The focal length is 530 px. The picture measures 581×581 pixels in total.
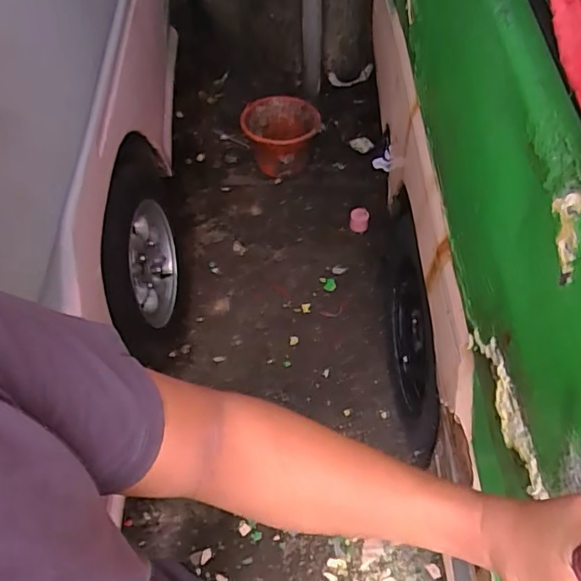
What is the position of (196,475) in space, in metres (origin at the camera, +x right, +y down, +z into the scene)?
(-0.065, 0.128, 0.371)

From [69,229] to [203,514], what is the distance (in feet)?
2.463

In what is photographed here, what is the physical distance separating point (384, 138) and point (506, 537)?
104.5cm

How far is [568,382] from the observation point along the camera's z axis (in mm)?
464

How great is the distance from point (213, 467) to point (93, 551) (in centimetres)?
13.5

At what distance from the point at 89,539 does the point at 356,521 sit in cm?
19.9

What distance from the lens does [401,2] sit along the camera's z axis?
3.306 ft

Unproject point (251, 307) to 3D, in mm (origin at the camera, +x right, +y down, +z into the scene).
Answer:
(-113, 50, 1563)

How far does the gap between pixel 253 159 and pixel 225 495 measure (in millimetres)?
1608

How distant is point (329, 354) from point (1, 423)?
4.264 ft

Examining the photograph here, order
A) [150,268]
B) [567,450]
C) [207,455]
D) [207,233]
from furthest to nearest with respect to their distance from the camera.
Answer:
1. [207,233]
2. [150,268]
3. [567,450]
4. [207,455]

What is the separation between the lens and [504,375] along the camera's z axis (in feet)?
1.941

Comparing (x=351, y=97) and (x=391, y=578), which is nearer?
(x=391, y=578)

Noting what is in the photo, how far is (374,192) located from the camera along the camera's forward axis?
1769mm

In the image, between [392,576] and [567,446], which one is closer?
[567,446]

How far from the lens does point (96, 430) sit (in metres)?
0.288

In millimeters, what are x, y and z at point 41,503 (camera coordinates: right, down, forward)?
(-101, 87, 220)

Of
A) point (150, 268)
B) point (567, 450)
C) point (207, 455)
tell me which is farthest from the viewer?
point (150, 268)

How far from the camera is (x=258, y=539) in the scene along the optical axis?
1.256 m

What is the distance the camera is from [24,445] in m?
0.228

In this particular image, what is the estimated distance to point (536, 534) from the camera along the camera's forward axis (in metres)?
0.322

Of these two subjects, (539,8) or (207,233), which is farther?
(207,233)

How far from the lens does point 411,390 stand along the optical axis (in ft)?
4.155
